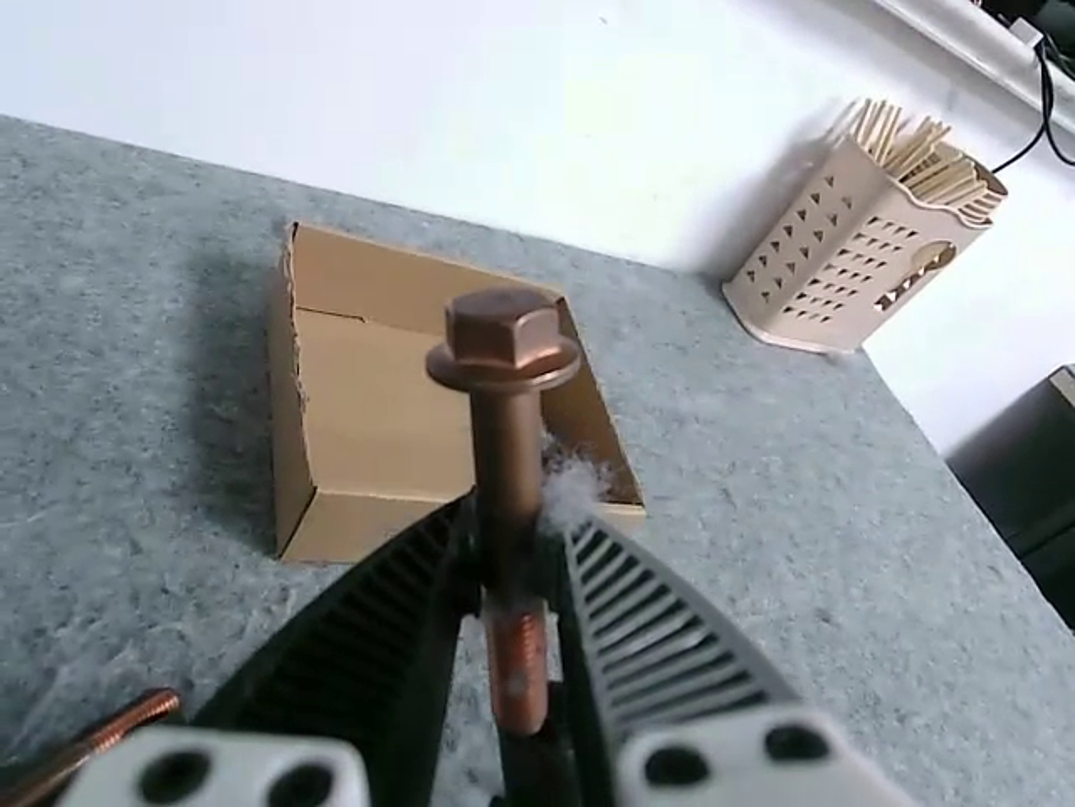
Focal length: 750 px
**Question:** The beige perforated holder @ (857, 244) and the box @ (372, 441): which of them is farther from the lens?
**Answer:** the beige perforated holder

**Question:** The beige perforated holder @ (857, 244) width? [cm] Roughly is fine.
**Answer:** about 16 cm

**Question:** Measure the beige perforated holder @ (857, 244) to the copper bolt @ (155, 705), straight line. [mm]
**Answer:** about 549 mm

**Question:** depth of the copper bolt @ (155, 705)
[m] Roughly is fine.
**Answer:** about 0.24 m

